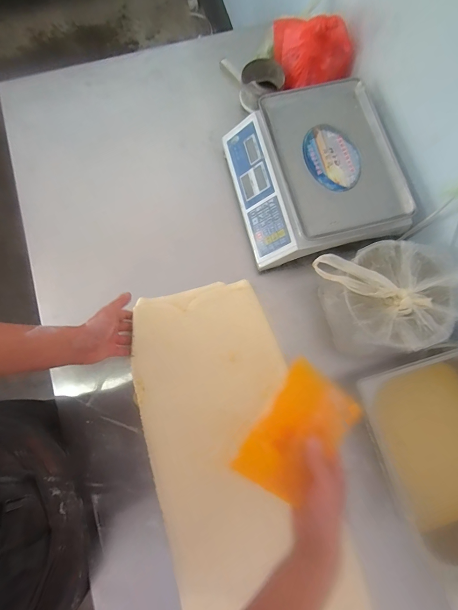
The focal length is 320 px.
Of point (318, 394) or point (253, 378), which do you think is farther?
point (253, 378)

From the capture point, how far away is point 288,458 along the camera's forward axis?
45.6cm

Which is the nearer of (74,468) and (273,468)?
(273,468)

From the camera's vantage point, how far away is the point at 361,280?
0.575 m

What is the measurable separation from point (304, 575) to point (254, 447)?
0.160 m

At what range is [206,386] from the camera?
71.2 centimetres

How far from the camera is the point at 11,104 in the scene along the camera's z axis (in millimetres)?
773

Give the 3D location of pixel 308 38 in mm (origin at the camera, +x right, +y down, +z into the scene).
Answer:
(163, -550, 654)

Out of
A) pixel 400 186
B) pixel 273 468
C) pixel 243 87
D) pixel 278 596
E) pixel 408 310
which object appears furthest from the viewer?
pixel 243 87

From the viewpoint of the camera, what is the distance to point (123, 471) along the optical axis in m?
0.610

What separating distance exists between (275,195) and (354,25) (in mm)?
431

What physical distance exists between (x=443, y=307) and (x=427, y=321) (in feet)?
0.151

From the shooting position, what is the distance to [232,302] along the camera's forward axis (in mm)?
689

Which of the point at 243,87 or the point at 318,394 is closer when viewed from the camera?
the point at 318,394

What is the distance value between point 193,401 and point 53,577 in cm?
35.7

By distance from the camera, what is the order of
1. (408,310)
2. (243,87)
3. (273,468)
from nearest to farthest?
(273,468)
(408,310)
(243,87)

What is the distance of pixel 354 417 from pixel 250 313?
12.48 inches

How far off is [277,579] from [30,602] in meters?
0.302

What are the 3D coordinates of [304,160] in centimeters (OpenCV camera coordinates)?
(15.3, -29.2, 64.3)

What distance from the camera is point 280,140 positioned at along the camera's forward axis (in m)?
0.650

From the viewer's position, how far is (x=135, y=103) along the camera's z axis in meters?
0.839

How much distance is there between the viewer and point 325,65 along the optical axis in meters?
0.715

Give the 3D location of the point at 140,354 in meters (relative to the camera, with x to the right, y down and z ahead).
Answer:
(-0.191, 0.106, 0.685)
